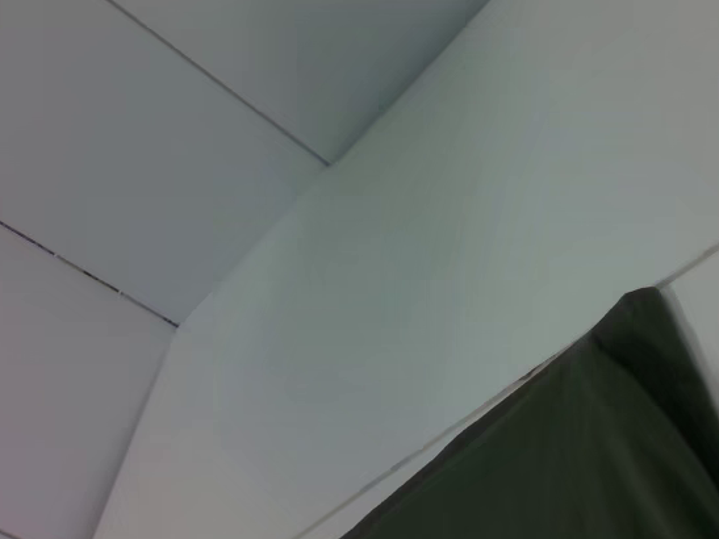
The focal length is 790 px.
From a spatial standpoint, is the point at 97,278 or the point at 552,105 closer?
the point at 552,105

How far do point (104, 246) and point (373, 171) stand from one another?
455 millimetres

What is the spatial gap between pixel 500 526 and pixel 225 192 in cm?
74.6

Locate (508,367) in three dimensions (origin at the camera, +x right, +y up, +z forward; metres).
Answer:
(0.085, -0.056, 0.452)

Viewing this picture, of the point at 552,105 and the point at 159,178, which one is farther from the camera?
the point at 159,178

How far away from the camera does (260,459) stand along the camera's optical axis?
67.7cm

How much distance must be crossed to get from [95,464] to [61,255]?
0.971ft

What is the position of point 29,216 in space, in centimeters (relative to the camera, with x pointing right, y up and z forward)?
(-43.9, 7.1, 108.7)

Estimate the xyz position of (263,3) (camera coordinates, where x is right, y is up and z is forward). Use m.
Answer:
(-0.104, 0.290, 0.873)

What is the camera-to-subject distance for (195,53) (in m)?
0.915

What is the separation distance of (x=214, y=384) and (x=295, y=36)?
15.85 inches

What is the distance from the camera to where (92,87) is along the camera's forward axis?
3.118 feet

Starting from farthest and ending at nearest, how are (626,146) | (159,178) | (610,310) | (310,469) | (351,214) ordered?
1. (159,178)
2. (351,214)
3. (310,469)
4. (626,146)
5. (610,310)

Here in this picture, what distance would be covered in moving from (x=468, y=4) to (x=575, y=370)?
1.923ft

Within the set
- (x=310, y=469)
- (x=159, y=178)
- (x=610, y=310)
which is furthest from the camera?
(x=159, y=178)

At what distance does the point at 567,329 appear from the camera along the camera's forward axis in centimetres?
42.5

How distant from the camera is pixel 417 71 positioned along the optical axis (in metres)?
0.921

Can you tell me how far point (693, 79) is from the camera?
462 mm

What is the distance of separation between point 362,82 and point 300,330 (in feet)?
1.074

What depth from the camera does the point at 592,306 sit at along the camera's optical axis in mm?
419

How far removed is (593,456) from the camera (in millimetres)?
354

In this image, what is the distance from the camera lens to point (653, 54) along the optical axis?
0.515 m

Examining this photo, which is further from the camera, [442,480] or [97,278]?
[97,278]
